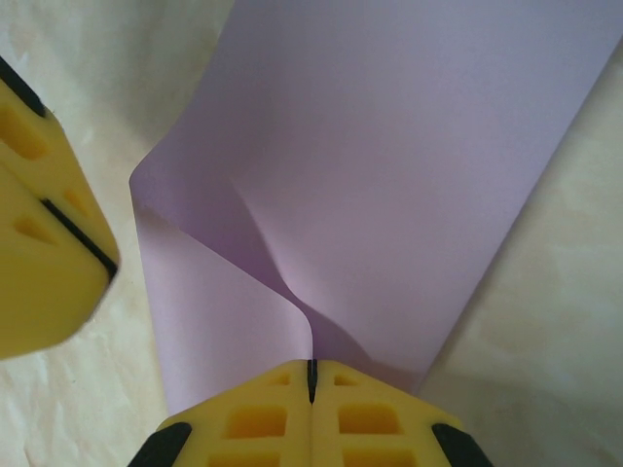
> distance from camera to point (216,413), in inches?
2.6 in.
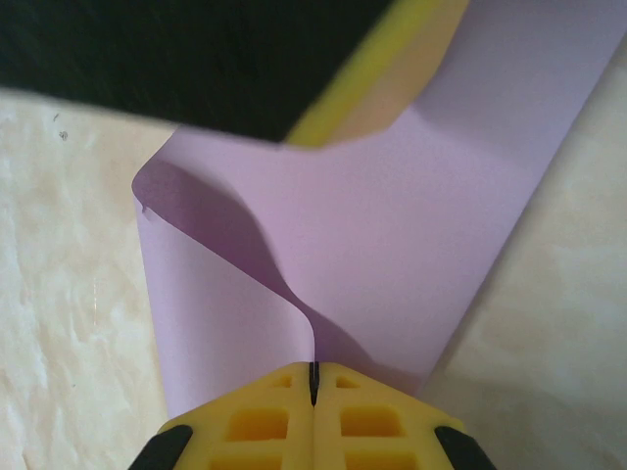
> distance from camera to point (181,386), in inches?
4.4 in.
